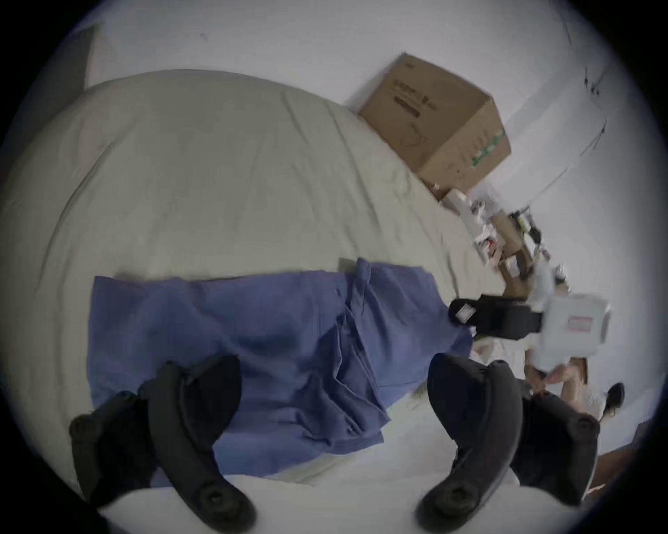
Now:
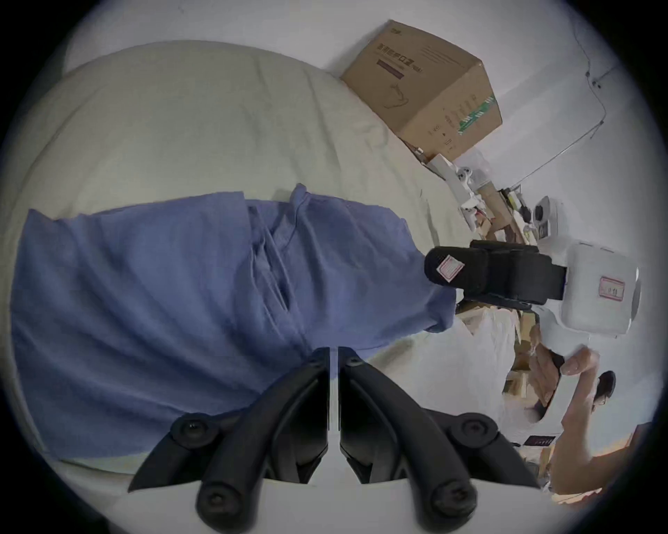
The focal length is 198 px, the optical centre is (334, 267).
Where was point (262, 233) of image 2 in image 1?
[344, 307]
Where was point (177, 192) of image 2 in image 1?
[260, 262]
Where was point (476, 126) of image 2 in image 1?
[487, 159]
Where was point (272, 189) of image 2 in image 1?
[336, 259]
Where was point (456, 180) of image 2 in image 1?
[470, 215]
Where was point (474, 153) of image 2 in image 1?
[485, 185]
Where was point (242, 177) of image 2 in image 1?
[311, 247]
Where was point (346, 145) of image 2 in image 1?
[380, 200]
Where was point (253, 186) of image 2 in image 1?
[318, 255]
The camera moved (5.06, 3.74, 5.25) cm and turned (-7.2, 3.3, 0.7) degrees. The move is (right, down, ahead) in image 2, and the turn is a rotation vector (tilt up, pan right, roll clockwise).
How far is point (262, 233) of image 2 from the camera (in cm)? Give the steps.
Same point in image 1: (344, 307)
Lens distortion: small
Corrected for the turn = (344, 307) rotated by (7.2, -3.3, -0.7) degrees = (333, 282)
Parallax in x = 333 - 262 = 71 px
Pixels from centre = 333 - 334 = -1 px
Depth = (focal length * move right - pixels from centre * move ahead) / parallax = (198 * 5.06 - (-1) * 5.25) / 71 = (1001.88 - (-5.25)) / 71 = 1007.13 / 71 = 14.2 cm
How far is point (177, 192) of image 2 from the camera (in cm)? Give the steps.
Same point in image 1: (260, 262)
Lens distortion: too large to triangulate
Depth by eye: about 12.6 cm
